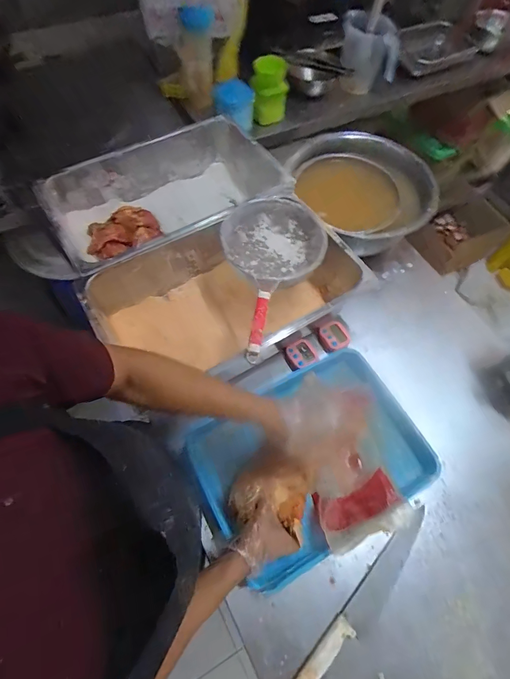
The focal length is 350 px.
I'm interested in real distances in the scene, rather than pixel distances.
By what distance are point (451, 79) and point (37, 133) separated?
1581 millimetres

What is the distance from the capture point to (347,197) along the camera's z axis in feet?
3.157

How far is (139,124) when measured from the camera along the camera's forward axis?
1245 millimetres

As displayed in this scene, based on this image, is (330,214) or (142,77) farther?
(142,77)

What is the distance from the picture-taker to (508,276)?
1.952 meters

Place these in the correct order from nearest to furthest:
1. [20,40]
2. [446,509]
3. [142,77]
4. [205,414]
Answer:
[205,414] < [446,509] < [142,77] < [20,40]

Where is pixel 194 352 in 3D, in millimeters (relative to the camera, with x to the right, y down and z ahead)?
(-145, 30, 851)

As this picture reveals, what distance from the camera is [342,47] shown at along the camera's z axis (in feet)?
3.752

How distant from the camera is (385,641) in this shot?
578 mm

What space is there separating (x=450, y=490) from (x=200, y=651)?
1.046 m

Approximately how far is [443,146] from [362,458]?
172.9 cm

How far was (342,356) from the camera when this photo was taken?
0.775m

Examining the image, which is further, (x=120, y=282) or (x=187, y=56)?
(x=187, y=56)

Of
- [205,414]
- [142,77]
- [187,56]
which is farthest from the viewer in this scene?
[142,77]

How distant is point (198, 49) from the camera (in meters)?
1.024

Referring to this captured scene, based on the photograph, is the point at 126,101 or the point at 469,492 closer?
the point at 469,492

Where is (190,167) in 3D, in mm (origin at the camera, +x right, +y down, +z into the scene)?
(-183, -486, 999)

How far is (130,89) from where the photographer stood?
118.4cm

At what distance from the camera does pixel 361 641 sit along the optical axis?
57.5 centimetres

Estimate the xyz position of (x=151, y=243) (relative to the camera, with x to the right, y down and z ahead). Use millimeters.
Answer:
(-220, -206, 754)

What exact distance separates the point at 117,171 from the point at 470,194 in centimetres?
215.1

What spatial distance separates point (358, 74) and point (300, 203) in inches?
27.85

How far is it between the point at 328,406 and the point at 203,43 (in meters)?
1.104
